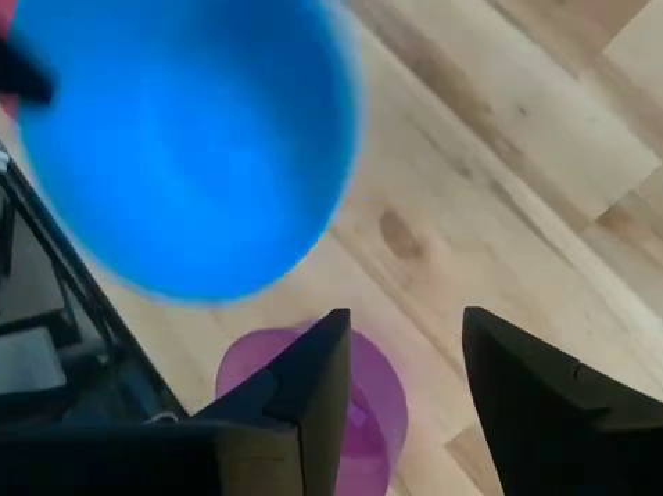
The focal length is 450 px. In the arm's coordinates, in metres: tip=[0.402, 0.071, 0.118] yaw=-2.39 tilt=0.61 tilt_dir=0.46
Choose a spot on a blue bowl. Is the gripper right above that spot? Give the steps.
Blue bowl: at (190, 140)
Going straight down, the gripper lands at: (540, 246)
Gap right in the picture ≈ -0.107 m
Gap up in the picture ≈ 0.047 m
Picture right, in the arm's axes = (cos(yaw), sin(yaw)) = (cos(-2.39), sin(-2.39)) = (-0.731, -0.683)
Picture up, in the arm's axes = (-sin(yaw), cos(yaw)) = (0.683, -0.731)
Move = gap right * picture right + gap up * picture up = -0.107 * (-0.731, -0.683) + 0.047 * (0.683, -0.731) = (0.110, 0.039) m
New position = tip + move = (0.402, 0.071) + (0.110, 0.039) = (0.512, 0.110) m
Length of the move = sqrt(0.110^2 + 0.039^2) = 0.117 m
Lined up (within 0.02 m)? 0.117 >= 0.02, so no
